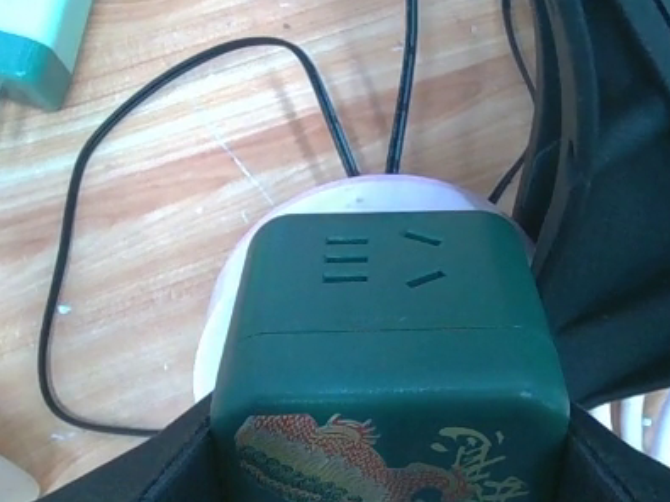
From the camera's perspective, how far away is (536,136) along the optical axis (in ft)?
0.605

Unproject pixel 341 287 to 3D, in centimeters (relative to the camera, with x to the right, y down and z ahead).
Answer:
(0.1, 0.6, 12.4)

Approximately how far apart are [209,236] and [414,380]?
0.493 feet

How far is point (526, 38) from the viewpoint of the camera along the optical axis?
0.847ft

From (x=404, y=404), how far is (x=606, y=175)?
68mm

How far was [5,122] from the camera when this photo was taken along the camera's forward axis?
249mm

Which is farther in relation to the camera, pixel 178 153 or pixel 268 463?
pixel 178 153

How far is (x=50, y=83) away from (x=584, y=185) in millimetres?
168

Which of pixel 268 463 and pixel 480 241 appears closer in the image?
pixel 268 463

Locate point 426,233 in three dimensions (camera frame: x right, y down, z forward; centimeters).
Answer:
(1.7, -0.3, 13.6)

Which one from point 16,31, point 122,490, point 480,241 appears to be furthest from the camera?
point 16,31

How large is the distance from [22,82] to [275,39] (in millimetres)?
80

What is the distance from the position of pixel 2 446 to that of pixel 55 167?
0.295 ft

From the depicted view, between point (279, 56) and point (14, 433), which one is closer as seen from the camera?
point (14, 433)

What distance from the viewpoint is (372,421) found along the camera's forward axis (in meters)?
0.104

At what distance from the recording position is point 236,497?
11.4 cm

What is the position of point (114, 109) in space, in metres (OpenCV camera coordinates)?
(-0.071, -0.046, 0.250)

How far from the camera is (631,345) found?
0.543 feet

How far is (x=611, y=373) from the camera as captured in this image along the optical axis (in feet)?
0.561

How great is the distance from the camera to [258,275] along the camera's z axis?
0.129 metres

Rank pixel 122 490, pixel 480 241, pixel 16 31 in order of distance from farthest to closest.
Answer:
pixel 16 31
pixel 480 241
pixel 122 490

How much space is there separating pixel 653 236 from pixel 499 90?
0.386 feet

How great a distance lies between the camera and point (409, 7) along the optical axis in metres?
0.258
